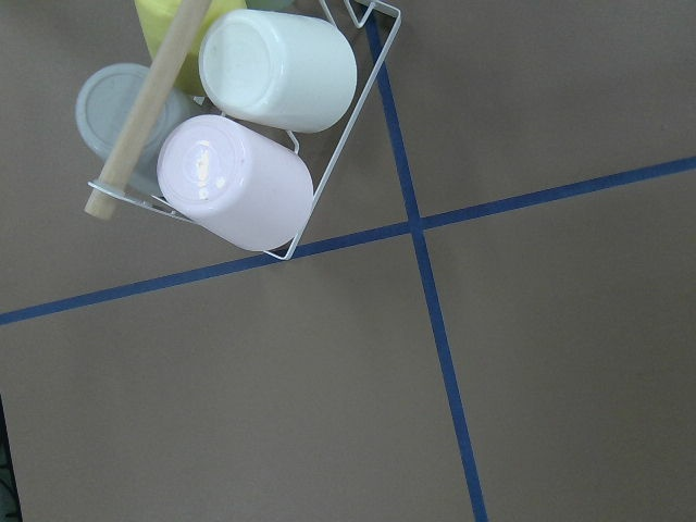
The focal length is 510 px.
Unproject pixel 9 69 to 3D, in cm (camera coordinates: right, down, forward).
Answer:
(-31.7, -18.2, 46.9)

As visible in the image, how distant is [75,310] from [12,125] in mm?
183

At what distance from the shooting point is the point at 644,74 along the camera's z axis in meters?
0.402

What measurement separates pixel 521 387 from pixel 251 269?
0.797 feet

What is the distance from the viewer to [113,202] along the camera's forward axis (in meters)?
0.269

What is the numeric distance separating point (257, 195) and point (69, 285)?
0.269 m

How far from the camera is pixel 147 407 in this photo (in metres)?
0.441

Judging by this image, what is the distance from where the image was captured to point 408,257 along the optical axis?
42.0cm

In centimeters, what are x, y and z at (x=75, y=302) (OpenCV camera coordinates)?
(-24.5, 3.5, 45.3)

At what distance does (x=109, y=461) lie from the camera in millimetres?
444

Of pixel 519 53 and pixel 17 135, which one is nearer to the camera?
pixel 519 53

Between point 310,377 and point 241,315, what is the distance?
7.9cm

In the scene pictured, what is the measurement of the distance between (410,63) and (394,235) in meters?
0.146

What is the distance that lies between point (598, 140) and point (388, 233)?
0.183 m

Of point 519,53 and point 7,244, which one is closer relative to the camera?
point 519,53

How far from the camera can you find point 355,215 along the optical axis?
16.79 inches

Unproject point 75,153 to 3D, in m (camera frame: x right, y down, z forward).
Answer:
(-0.247, -0.100, 0.458)

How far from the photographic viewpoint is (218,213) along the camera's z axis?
27.6 centimetres

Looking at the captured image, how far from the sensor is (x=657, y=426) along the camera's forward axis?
0.392 m

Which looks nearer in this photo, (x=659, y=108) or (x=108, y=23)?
(x=659, y=108)

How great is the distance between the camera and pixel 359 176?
1.402 feet
